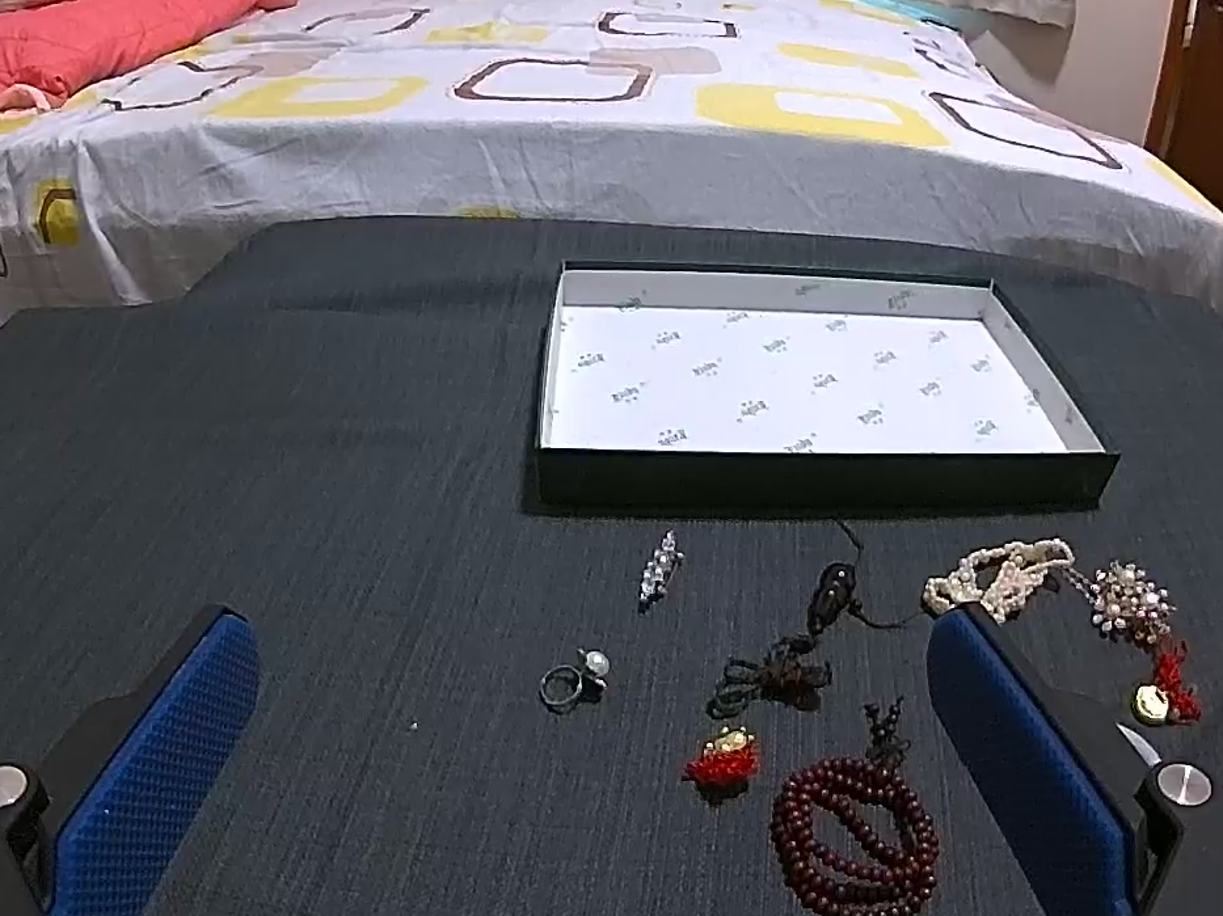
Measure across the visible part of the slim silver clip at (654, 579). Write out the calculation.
Actual span ≈ 4.0 cm
Edges: (639, 611), (677, 536)
Span in pixels = √((677 − 639)² + (611 − 536)²) = 84 px
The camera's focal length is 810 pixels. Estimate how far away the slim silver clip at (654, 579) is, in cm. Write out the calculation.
Distance from the camera = focal length × actual span ÷ span in pixels = 810 × 4.0 ÷ 84 = 38.6 cm
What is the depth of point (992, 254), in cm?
70.4
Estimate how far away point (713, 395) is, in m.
0.48
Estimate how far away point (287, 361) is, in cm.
51.2
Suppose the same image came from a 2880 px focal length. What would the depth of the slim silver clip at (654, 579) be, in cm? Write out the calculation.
Distance from the camera = focal length × actual span ÷ span in pixels = 2880 × 4.0 ÷ 84 = 137.1 cm
